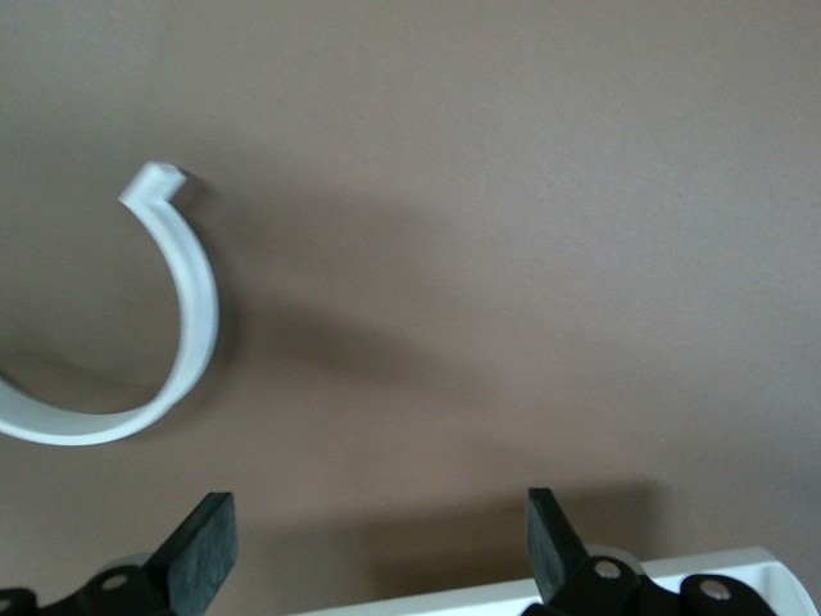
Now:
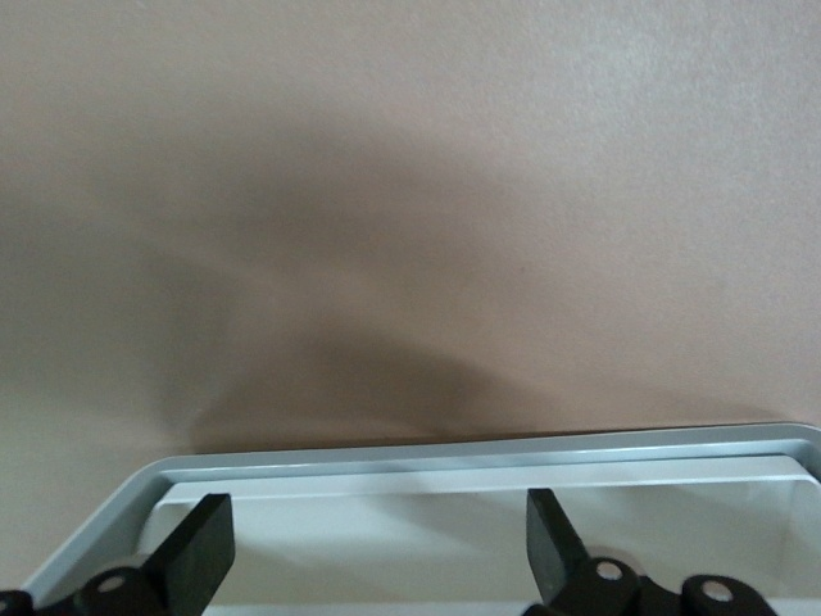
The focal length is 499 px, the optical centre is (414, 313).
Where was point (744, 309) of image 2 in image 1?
out of view
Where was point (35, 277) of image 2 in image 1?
out of view
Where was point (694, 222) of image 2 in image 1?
out of view
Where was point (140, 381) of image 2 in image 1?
out of view
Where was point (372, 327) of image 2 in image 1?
out of view
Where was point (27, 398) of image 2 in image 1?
out of view
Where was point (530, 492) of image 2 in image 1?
on the gripper
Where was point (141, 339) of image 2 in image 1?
out of view
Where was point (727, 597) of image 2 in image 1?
on the gripper
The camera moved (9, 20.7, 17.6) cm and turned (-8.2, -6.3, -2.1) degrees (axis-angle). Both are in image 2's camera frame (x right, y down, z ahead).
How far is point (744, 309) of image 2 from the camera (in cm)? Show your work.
Match in image 1: out of view, so can't triangulate
Estimated depth ≈ 17.3 cm
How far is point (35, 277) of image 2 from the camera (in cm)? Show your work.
Match in image 1: out of view, so can't triangulate
Estimated depth ≈ 20.4 cm
